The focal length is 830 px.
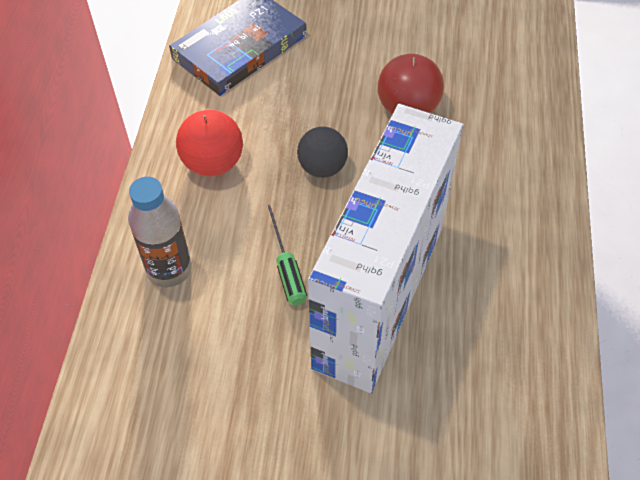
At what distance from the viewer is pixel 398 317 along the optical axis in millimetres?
782

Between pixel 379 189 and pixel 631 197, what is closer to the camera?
pixel 379 189

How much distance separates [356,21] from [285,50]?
0.11 m

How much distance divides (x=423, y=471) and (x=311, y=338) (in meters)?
0.16

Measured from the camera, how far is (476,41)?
1.05 m

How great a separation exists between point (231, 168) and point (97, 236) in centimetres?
99.5

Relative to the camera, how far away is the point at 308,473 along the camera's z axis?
2.445 ft

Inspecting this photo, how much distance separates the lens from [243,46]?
1.02 m

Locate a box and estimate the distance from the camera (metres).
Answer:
(381, 247), 0.675 metres

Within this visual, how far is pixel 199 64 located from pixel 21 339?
2.417 ft

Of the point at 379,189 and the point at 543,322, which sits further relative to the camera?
the point at 543,322

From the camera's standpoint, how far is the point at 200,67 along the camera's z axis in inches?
39.29

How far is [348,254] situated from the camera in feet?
2.20

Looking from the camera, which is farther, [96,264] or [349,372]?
[96,264]

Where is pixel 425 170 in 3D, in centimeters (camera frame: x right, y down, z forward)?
(9.2, -6.1, 72.0)

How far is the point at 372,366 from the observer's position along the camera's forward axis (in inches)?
29.08

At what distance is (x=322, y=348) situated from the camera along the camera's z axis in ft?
2.47

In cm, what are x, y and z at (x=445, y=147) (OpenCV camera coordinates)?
(11.2, -8.2, 73.4)

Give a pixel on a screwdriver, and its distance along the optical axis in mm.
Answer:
(289,273), 840 mm
